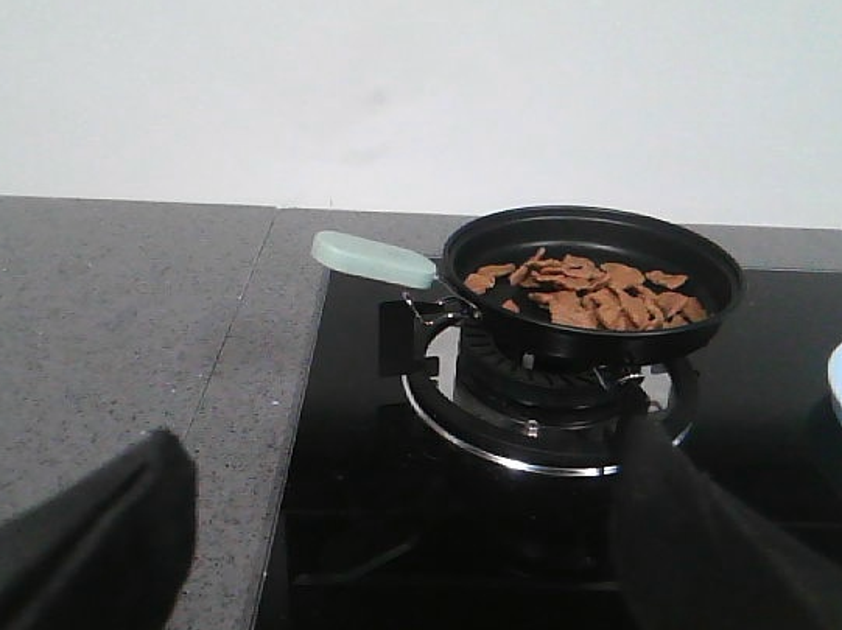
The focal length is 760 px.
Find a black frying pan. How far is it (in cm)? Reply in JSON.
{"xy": [643, 241], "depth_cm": 48.6}
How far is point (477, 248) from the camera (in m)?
0.469
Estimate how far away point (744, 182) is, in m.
0.692
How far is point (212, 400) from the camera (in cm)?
45.0
